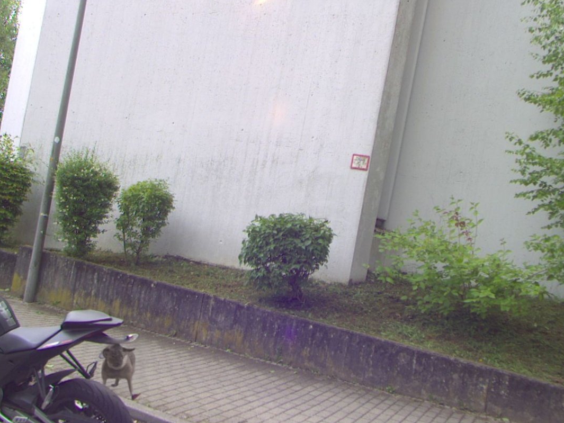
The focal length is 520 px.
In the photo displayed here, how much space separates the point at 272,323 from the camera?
6.20 metres

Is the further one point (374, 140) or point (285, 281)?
point (374, 140)

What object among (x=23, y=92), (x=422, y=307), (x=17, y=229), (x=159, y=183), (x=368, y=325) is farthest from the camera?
(x=23, y=92)

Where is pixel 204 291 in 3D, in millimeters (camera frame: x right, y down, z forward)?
(-1025, 1012, 6786)

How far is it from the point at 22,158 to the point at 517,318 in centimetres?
906

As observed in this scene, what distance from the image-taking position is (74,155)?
379 inches

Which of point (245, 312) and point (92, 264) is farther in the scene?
point (92, 264)

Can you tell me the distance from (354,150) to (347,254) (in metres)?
1.46

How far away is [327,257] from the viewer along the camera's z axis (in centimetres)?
647

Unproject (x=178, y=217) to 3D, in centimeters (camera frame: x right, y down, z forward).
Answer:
(-173, 9, 867)

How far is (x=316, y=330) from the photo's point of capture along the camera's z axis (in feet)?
19.6

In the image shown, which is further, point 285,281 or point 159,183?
point 159,183

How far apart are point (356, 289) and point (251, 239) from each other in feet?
5.74

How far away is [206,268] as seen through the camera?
317 inches

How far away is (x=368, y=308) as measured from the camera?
6.72 metres

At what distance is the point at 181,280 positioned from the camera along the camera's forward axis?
291 inches

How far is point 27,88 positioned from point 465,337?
9312mm

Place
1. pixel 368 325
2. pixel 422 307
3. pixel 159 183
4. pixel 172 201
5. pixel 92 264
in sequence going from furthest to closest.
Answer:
1. pixel 159 183
2. pixel 172 201
3. pixel 92 264
4. pixel 422 307
5. pixel 368 325

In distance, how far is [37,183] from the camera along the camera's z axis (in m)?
9.60

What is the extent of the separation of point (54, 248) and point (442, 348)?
624 centimetres

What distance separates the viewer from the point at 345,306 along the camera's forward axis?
22.1 ft

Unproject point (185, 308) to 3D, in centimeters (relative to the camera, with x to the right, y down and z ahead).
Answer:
(-126, 123, 673)

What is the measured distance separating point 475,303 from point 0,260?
7.47m
